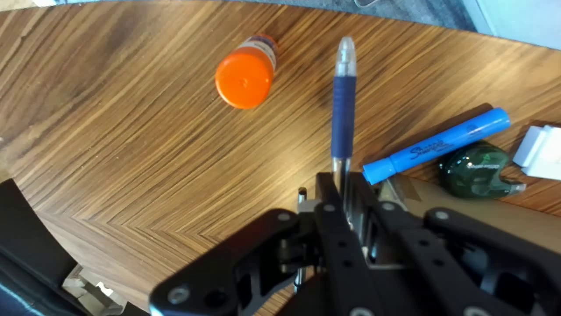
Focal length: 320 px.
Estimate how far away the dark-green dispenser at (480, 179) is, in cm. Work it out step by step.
Real size ~ 5.1 cm
Opposite edges: (469, 144), (487, 199)
Size in pixels = sqrt((487 - 469)**2 + (199 - 144)**2) = 58 px
Depth = focal length * real size / size in pixels = 320 * 5.1 / 58 = 28.1 cm
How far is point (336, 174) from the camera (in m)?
0.171
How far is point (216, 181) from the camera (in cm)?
29.7
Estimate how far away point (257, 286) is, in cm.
10.7
